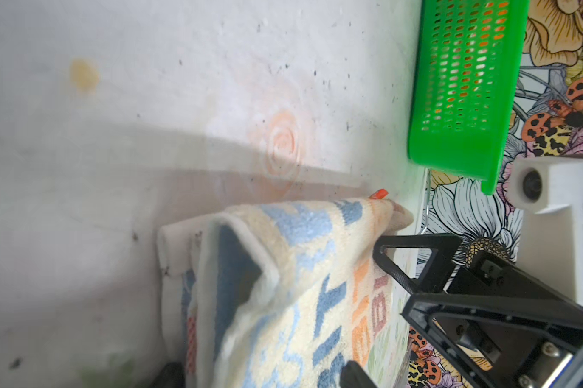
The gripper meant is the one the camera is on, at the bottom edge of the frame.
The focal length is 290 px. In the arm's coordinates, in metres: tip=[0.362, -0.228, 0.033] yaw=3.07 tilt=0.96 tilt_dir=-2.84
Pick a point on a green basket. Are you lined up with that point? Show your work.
Green basket: pixel (474, 5)
Where the gripper would land if lowered straight down: (250, 378)
Gap right in the image ~ 0.347 m
Gap up in the image ~ 0.230 m
Image right, in the arm's axes = (cos(yaw), sin(yaw)) = (cos(3.07), sin(3.07)) = (-0.997, 0.072)
Image up, in the arm's axes = (-sin(yaw), cos(yaw)) = (-0.072, -0.997)
Move = gap right * image right + gap up * image up = 0.347 * (-0.997, 0.072) + 0.230 * (-0.072, -0.997) = (-0.363, -0.204) m
New position = tip + move = (0.362, -0.228) + (-0.363, -0.204) = (-0.001, -0.432) m
Length of the move = sqrt((-0.363)**2 + (-0.204)**2) = 0.416 m
Lined up (within 0.02 m)? 0.416 >= 0.02, so no
